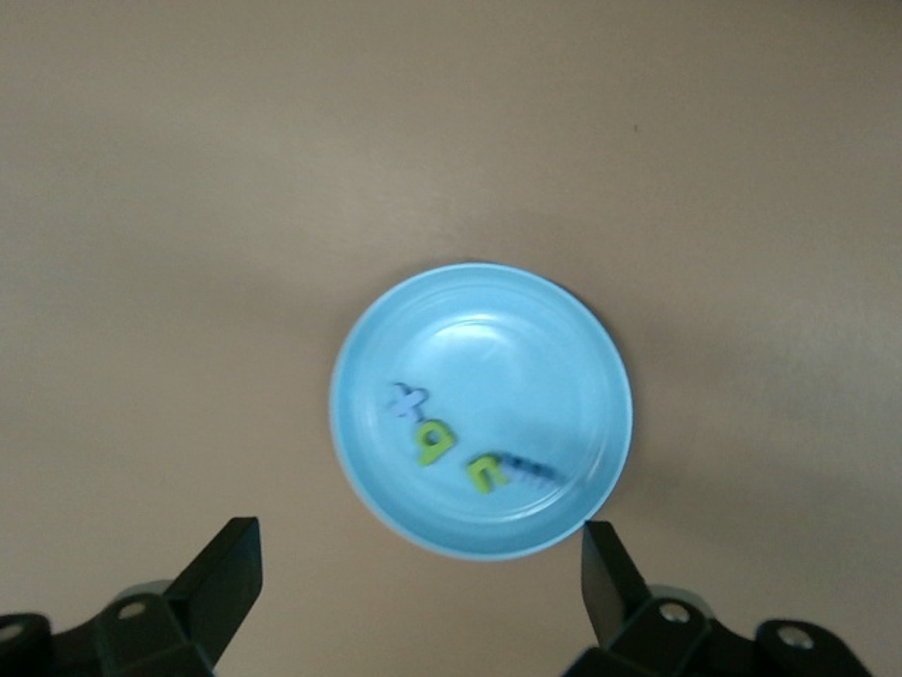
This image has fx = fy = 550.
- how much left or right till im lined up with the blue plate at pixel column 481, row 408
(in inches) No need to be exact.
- For the blue plate at pixel column 481, row 408: 1 inch right.
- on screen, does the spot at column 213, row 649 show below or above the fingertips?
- In the picture, the spot at column 213, row 649 is below the fingertips.
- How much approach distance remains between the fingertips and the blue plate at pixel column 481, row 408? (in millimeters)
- Something like 218 millimeters.
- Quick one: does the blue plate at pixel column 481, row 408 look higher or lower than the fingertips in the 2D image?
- In the 2D image, the blue plate at pixel column 481, row 408 appears higher than the fingertips.
